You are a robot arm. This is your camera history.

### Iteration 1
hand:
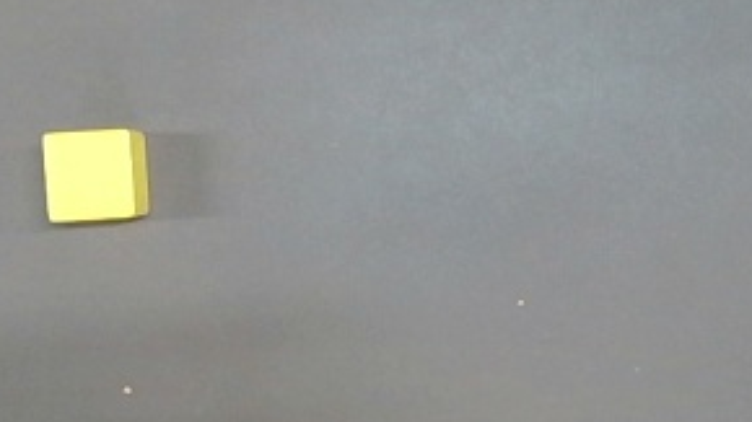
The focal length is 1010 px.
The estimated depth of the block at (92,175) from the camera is 55.8 cm.

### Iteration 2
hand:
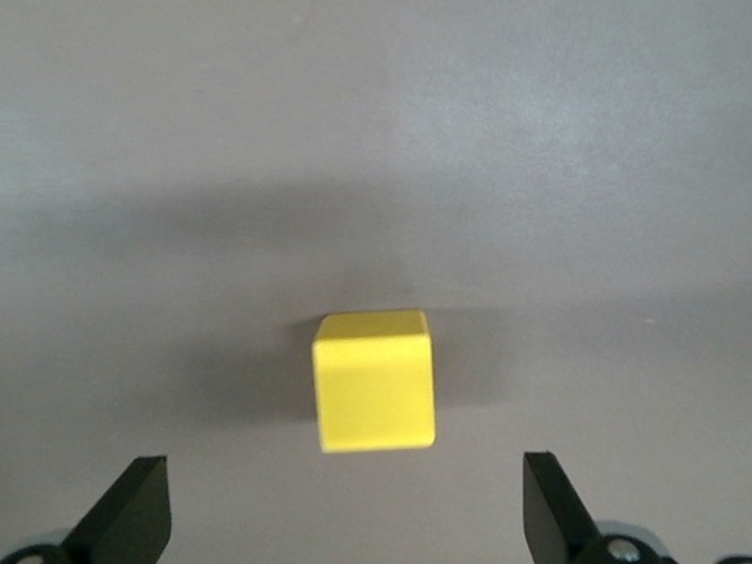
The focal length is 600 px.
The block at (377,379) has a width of 5.0 cm.
